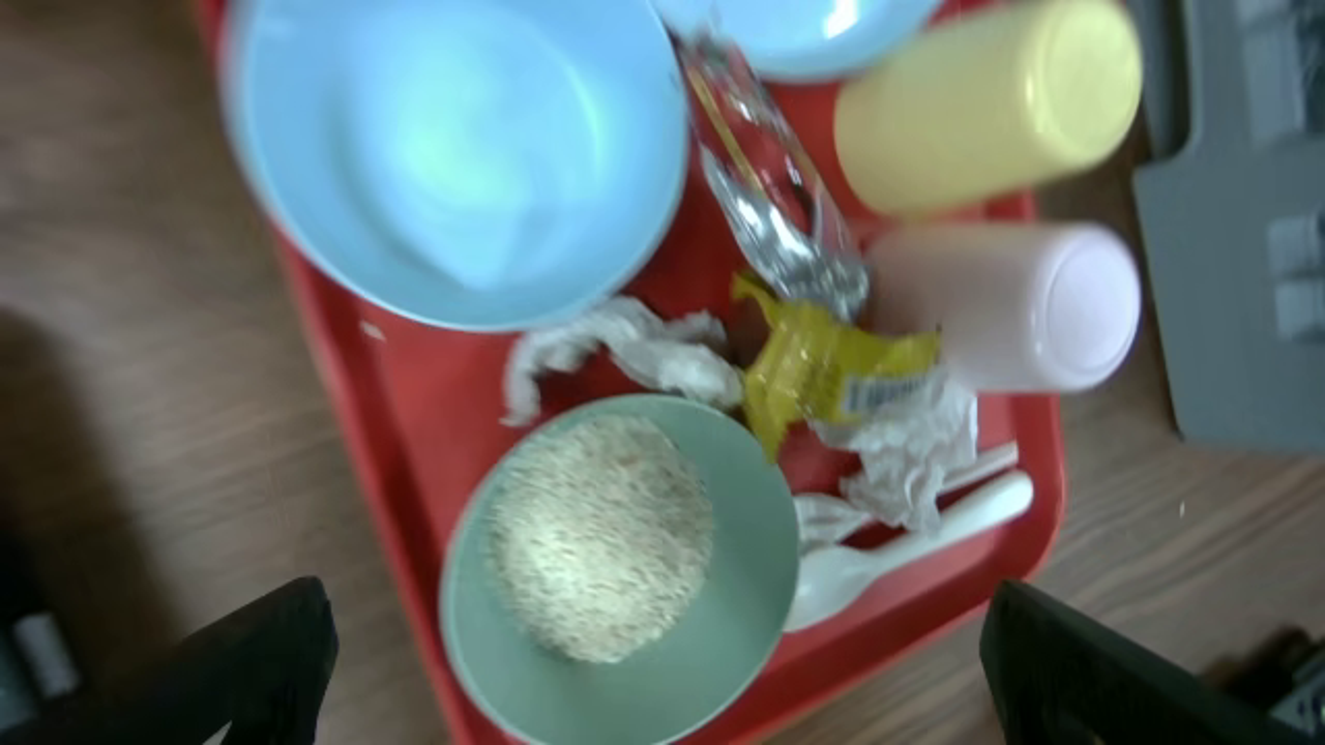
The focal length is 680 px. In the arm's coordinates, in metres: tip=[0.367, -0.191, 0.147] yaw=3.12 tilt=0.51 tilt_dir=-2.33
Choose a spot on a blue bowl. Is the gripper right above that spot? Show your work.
Blue bowl: at (458, 127)
Going straight down, the gripper lands at: (505, 434)
Gap right in the image ≈ -0.014 m
Gap up in the image ≈ 0.105 m
Image right, in the arm's axes = (cos(yaw), sin(yaw)) = (cos(3.12), sin(3.12)) = (-1.000, 0.022)
Image up, in the arm's axes = (-sin(yaw), cos(yaw)) = (-0.022, -1.000)
Move = gap right * image right + gap up * image up = -0.014 * (-1.000, 0.022) + 0.105 * (-0.022, -1.000) = (0.012, -0.105) m
New position = tip + move = (0.367, -0.191) + (0.012, -0.105) = (0.379, -0.296) m
Length of the move = sqrt(0.012^2 + (-0.105)^2) = 0.106 m
Lined up (within 0.02 m)? 0.106 >= 0.02, so no
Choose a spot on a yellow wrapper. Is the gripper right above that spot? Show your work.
Yellow wrapper: at (831, 371)
Going straight down, the gripper lands at: (505, 434)
Gap right in the image ≈ 0.110 m
Gap up in the image ≈ 0.023 m
Image right, in the arm's axes = (cos(yaw), sin(yaw)) = (cos(3.12), sin(3.12)) = (-1.000, 0.022)
Image up, in the arm's axes = (-sin(yaw), cos(yaw)) = (-0.022, -1.000)
Move = gap right * image right + gap up * image up = 0.110 * (-1.000, 0.022) + 0.023 * (-0.022, -1.000) = (-0.111, -0.021) m
New position = tip + move = (0.367, -0.191) + (-0.111, -0.021) = (0.256, -0.212) m
Length of the move = sqrt((-0.111)^2 + (-0.021)^2) = 0.113 m
Lined up (within 0.02 m)? 0.113 >= 0.02, so no
